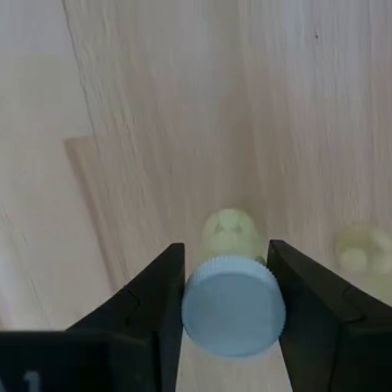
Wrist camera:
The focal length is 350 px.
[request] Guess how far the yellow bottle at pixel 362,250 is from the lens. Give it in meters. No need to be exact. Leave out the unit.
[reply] 0.15
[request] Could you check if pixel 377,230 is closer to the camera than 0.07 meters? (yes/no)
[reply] no
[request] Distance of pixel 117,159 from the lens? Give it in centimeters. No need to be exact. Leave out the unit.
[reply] 15
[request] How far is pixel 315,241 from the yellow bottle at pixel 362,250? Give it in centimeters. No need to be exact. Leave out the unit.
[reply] 2
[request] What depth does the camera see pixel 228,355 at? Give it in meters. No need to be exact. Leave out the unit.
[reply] 0.09
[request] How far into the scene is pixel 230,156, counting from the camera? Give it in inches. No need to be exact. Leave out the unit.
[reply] 6
